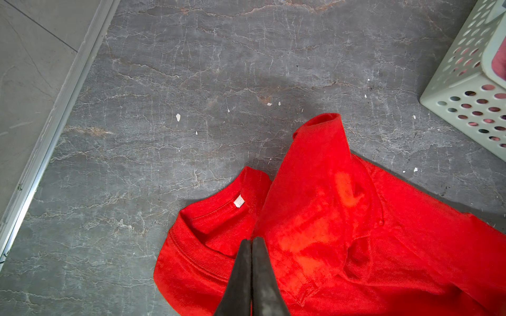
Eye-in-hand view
Along the image's vertical axis, the basket near (452, 87) is displaced from the white label near (239, 201) in this direction: up.
With the white label near (239, 201) as the reference, the basket near (452, 87) lies to the right in the picture.
The side of the image the bright red t-shirt near (373, 250) must move toward to reach the basket near (452, 87) is the right.
The vertical direction in the picture that takes the bright red t-shirt near (373, 250) to the white label near (239, 201) is up.
